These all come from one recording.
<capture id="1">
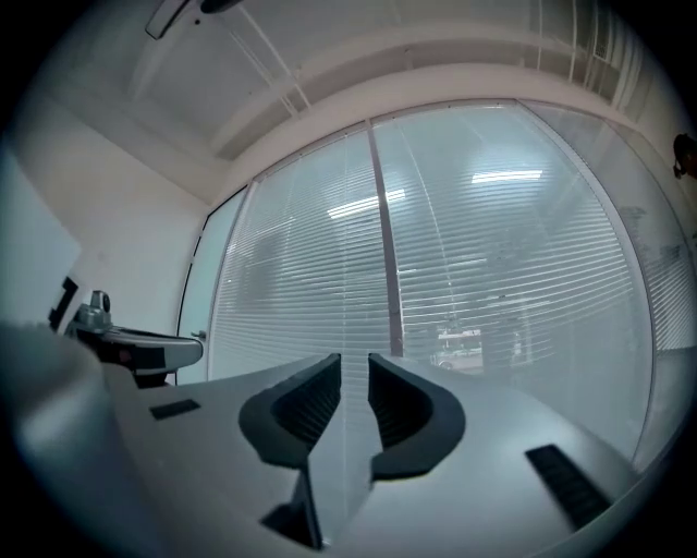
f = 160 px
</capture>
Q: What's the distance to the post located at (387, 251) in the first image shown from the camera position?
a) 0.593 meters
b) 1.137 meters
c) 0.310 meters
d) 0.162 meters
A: a) 0.593 meters
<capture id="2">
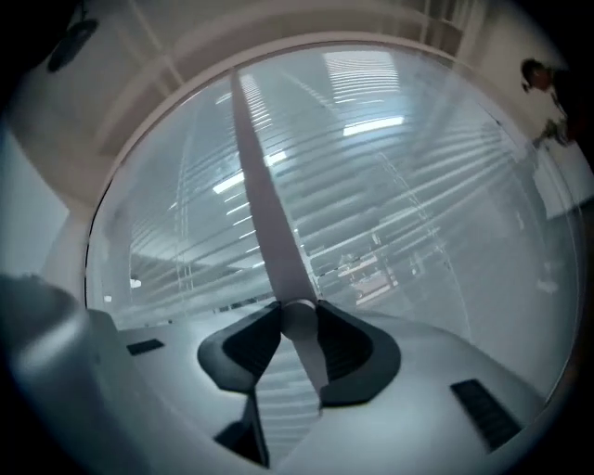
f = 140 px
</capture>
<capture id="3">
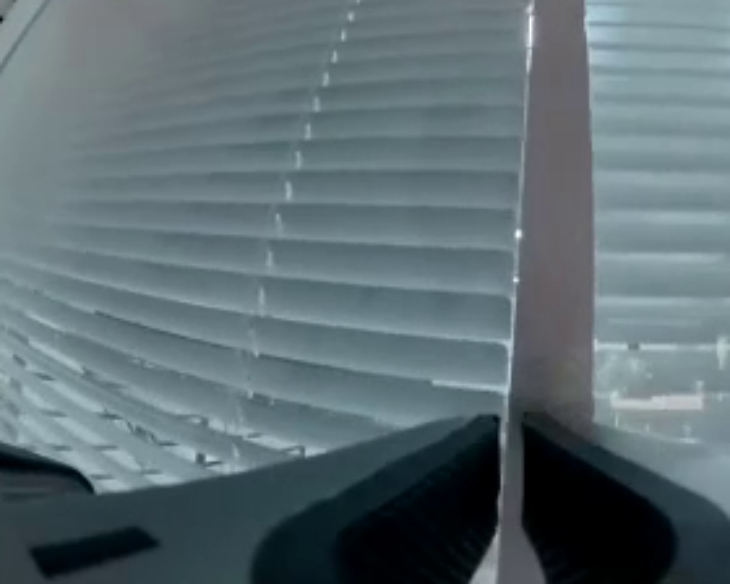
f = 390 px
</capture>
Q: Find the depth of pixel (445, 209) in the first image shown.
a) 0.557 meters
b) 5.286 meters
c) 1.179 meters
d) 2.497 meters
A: a) 0.557 meters
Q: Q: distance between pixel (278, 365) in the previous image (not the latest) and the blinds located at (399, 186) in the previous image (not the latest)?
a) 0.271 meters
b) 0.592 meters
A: a) 0.271 meters
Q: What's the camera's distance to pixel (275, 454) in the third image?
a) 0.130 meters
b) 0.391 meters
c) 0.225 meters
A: c) 0.225 meters
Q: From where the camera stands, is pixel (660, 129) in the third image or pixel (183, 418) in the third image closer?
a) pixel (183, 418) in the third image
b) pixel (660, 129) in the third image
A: b) pixel (660, 129) in the third image
